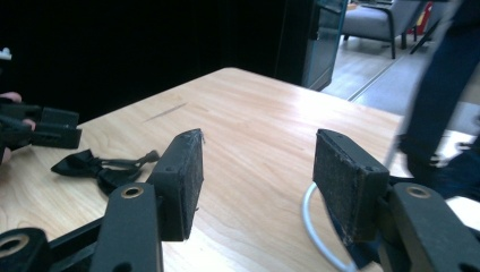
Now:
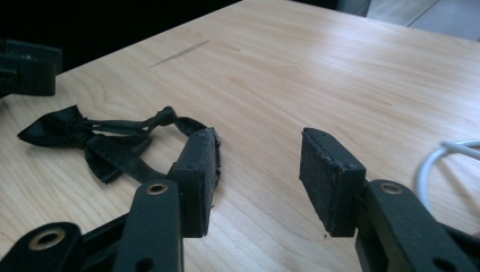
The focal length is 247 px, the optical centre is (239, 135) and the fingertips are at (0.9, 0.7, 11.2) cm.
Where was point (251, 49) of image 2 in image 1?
[216, 110]
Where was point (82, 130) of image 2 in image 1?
[96, 165]
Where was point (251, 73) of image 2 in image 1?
[214, 127]
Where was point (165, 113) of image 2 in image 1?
[151, 155]
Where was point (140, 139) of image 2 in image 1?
[134, 171]
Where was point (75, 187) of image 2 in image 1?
[89, 202]
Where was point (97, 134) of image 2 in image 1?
[105, 168]
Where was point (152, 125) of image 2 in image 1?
[142, 162]
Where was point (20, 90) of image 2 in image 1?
[57, 145]
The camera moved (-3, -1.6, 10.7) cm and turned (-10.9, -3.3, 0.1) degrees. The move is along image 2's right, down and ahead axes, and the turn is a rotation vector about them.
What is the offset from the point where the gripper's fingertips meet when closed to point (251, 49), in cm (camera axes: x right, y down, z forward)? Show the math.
In image 1: (216, 110)
Lens distortion: small
Corrected for the turn = (216, 110) rotated by (10.9, 3.3, -0.1) degrees = (230, 61)
Parallax in x = 230 - 251 = -21 px
Pixels from centre = 230 - 239 = -9 px
Depth = (focal length * move right - pixels from centre * move ahead) / parallax = (247 * (-3) - (-9) * 10.7) / (-21) = (-741 - (-96.3)) / (-21) = -644.7 / (-21) = 30.7 cm
Right of the camera ≈ 1.6 cm
Down from the camera ≈ -10.8 cm
From the fingertips = (right, down, depth) - fingertips = (1.6, -10.8, 30.7) - (0.9, 0.7, 11.2) = (0.7, -11.5, 19.5) cm
Between the fingers? no
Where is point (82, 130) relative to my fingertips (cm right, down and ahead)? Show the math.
In image 1: (96, 165)
Lens distortion: small
Corrected for the turn = (96, 165) rotated by (10.9, 3.3, -0.1) degrees = (115, 118)
Parallax in x = 115 - 82 = 33 px
Pixels from centre = 115 - 239 = -124 px
Depth = (focal length * move right - pixels from centre * move ahead) / parallax = (247 * (-3) - (-124) * 10.7) / 33 = (-741 - (-1326.8)) / 33 = 585.8 / 33 = 17.8 cm
Right of the camera ≈ -11.5 cm
Down from the camera ≈ -0.3 cm
From the fingertips = (right, down, depth) - fingertips = (-11.5, -0.3, 17.8) - (0.9, 0.7, 11.2) = (-12.4, -1.0, 6.6) cm
Between the fingers? no
